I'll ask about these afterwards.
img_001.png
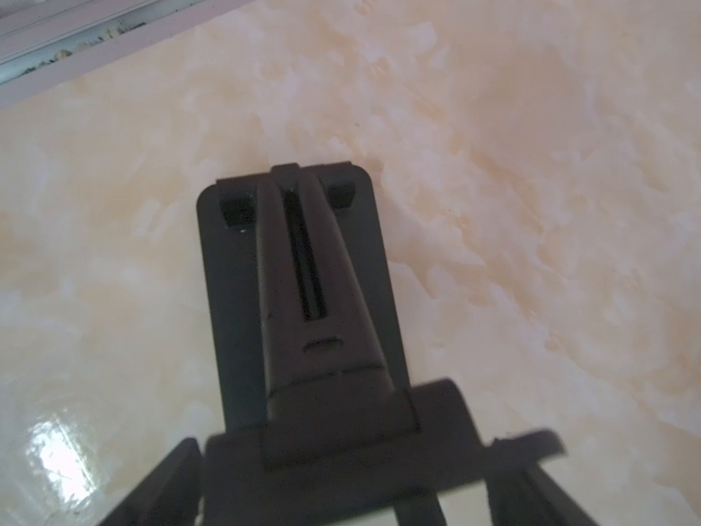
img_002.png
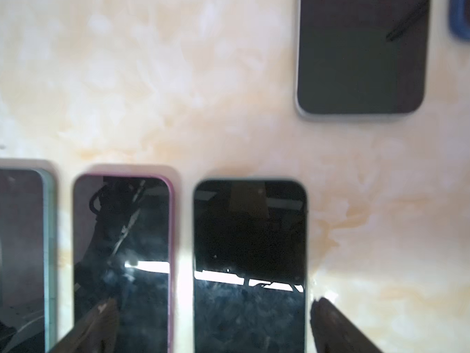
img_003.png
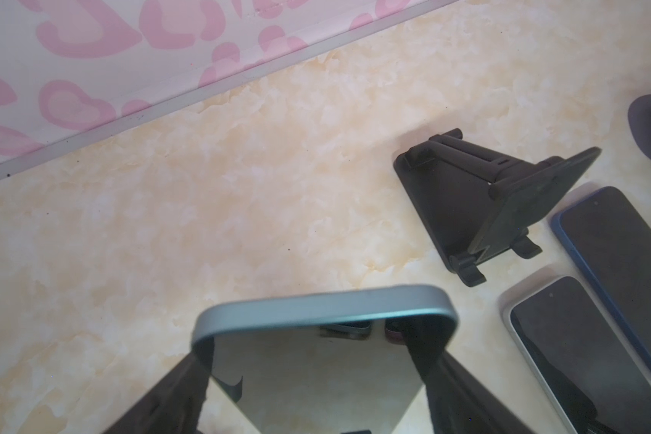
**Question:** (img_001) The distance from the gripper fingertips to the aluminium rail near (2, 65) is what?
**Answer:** 208 mm in a straight line.

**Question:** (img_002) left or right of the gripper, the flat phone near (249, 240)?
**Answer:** It's right for the flat phone near (249, 240).

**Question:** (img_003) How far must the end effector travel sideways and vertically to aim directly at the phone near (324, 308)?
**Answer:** Jog 3 mm to the right and 42 mm up.

